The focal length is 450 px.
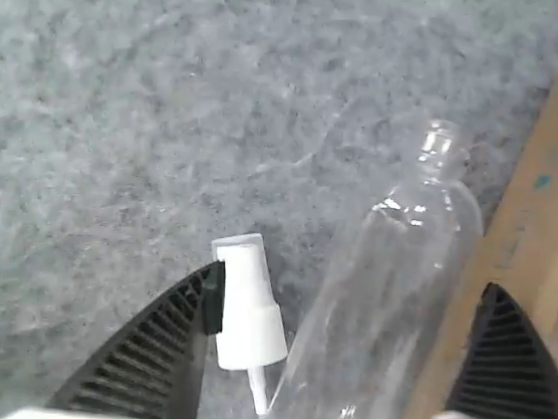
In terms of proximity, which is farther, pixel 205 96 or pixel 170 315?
pixel 205 96

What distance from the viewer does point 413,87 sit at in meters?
0.171

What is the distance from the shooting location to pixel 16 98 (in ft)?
0.560

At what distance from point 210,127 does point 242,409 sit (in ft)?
0.333

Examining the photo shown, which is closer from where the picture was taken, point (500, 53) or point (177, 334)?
point (177, 334)

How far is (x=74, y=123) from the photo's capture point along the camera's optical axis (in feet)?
0.554

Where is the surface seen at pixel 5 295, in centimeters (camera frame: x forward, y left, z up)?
(16.5, 9.9, -3.1)

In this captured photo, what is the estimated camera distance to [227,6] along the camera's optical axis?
0.569ft

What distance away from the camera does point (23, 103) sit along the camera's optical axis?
0.171 metres

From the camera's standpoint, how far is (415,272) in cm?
16.4

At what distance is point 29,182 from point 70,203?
18 millimetres

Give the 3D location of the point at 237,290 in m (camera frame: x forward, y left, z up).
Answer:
(0.143, 0.013, -0.026)

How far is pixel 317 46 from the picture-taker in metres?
0.172

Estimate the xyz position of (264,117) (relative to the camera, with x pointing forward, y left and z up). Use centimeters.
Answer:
(16.8, 0.5, 3.4)

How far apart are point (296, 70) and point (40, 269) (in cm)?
11.9

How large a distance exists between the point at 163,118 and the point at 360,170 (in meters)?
0.076

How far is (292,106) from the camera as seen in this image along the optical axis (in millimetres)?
169

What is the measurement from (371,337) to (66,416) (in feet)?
0.363

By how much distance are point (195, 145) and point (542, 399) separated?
0.424 ft

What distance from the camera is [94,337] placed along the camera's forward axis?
16.2cm

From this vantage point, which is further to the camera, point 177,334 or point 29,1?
point 29,1
